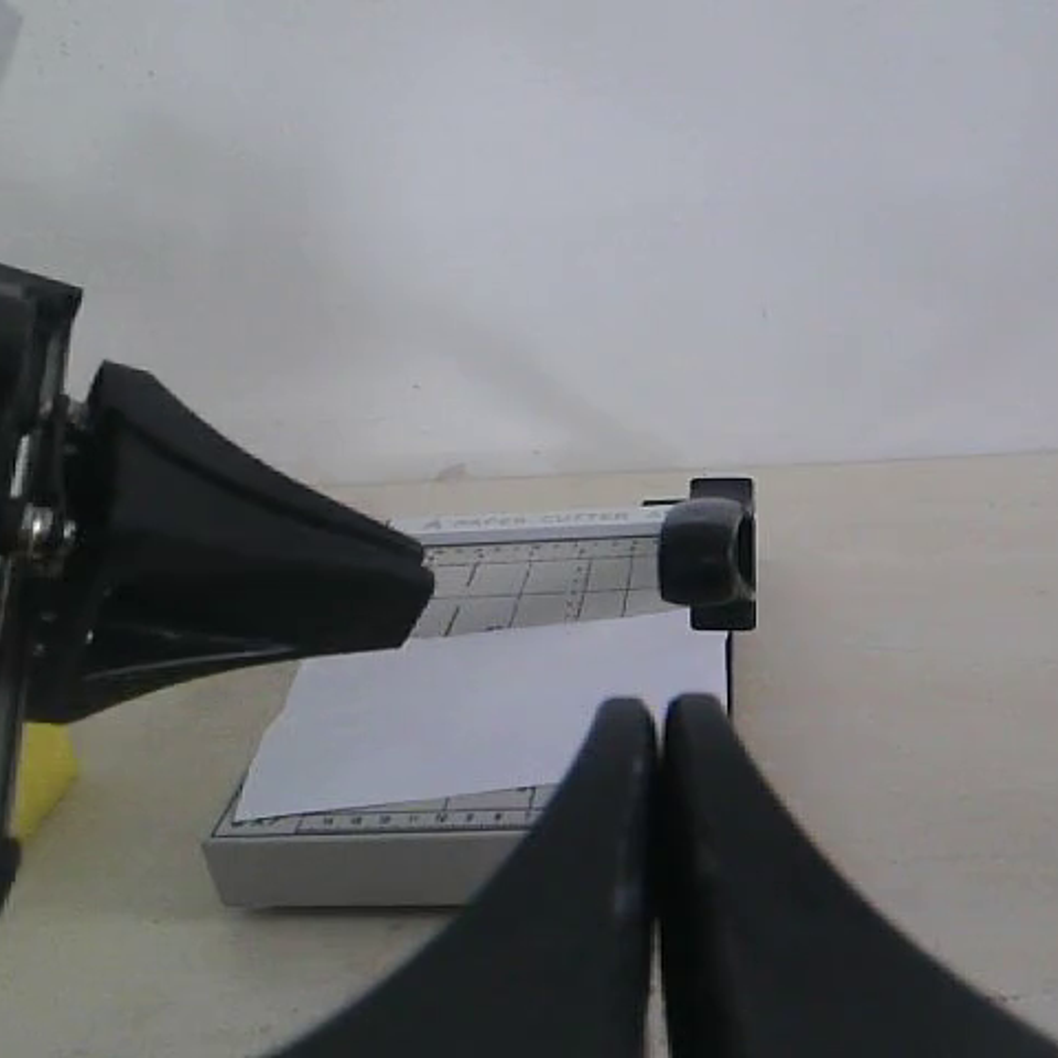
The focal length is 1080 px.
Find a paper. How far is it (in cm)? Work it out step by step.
Position in the image: (488, 710)
Edges: (262, 738), (726, 683)
Apparent span = sqrt((726 - 262)^2 + (738 - 683)^2) = 467 px
Physical span ≈ 18.3 cm
Distance from the camera = focal length * physical span / apparent span = 1080 * 18.3 / 467 = 42.3 cm
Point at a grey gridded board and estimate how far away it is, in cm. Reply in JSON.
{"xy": [514, 571], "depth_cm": 52.7}
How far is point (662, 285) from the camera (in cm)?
64.6
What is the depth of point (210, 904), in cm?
40.3
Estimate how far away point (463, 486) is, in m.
0.71
